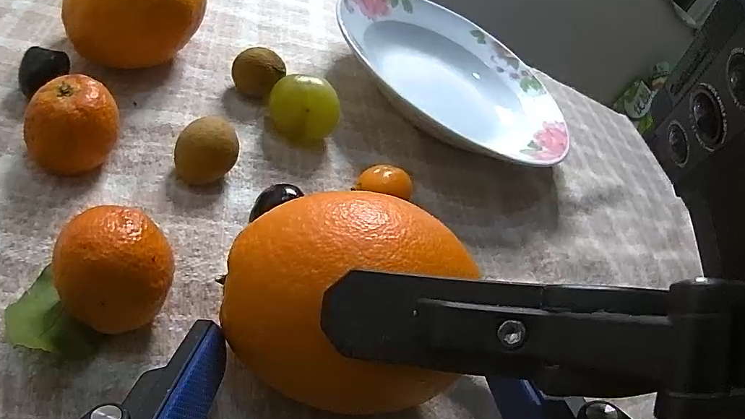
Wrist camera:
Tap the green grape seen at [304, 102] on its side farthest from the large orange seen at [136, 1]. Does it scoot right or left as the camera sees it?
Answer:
left
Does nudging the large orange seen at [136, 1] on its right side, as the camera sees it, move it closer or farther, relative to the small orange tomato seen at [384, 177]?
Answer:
farther
